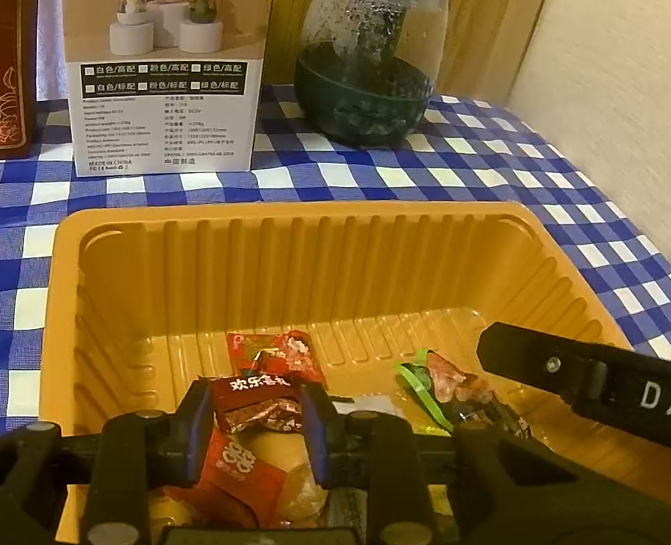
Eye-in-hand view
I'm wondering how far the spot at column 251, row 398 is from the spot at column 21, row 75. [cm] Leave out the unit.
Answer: 27.7
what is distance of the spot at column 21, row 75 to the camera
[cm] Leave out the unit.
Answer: 28.4
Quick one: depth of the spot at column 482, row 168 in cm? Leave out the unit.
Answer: 47.8
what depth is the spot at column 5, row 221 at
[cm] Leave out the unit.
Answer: 27.6
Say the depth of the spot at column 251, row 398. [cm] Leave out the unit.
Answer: 21.8
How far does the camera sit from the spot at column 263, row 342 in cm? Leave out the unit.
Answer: 25.0
